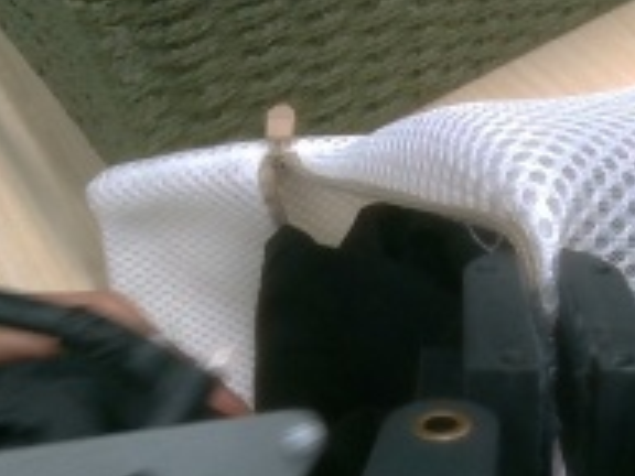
### In this picture, how far from the camera is pixel (137, 335)? Use a full sentence.
The photo places pixel (137, 335) at a depth of 134 mm.

### Does the camera see pixel (431, 411) at a greater distance than pixel (375, 11)? Answer yes or no.
No

### So how far away from us is pixel (527, 180) in this picture? Use a full sentence.
The camera is separated from pixel (527, 180) by 116 mm.

### Estimate the camera's range to pixel (438, 434). Use a full sentence.
The camera depth at pixel (438, 434) is 68 mm.

### How far into the scene is pixel (590, 454), counting from the camera? Use a full sentence.
The z-distance from the camera to pixel (590, 454) is 72 mm.

